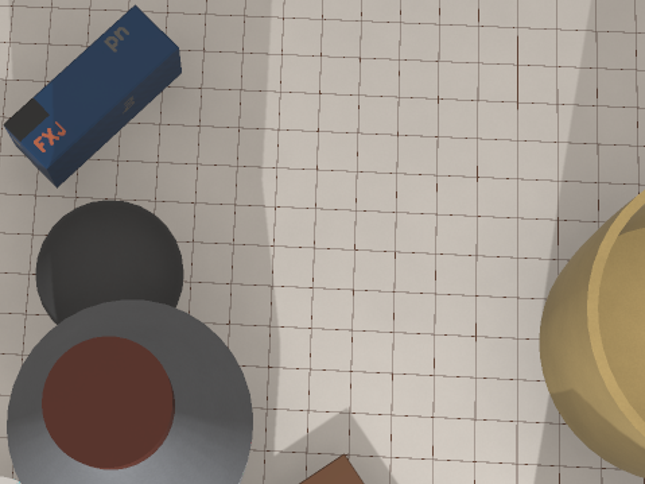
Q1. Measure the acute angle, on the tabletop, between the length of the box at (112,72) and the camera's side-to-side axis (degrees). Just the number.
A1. 45

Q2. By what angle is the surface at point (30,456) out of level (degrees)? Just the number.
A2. 64

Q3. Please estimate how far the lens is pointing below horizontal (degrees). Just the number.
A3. 78

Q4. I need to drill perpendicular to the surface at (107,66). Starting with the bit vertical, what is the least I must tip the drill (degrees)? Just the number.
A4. 0

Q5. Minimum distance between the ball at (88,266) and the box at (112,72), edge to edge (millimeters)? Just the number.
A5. 20

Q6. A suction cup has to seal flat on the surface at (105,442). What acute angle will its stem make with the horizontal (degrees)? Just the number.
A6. 90

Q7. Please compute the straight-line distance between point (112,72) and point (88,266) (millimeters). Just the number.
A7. 86

